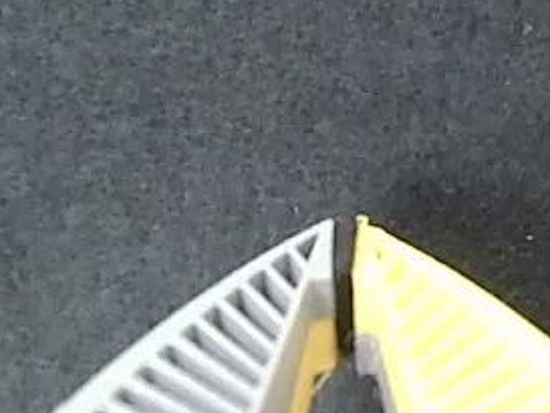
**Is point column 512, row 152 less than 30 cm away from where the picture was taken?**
yep

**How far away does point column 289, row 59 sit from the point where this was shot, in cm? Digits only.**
14.1

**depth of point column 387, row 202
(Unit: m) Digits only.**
0.139

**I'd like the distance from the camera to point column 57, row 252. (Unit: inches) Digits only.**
6.1

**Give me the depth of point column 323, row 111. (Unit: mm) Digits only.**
140

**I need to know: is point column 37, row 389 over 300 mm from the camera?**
nope

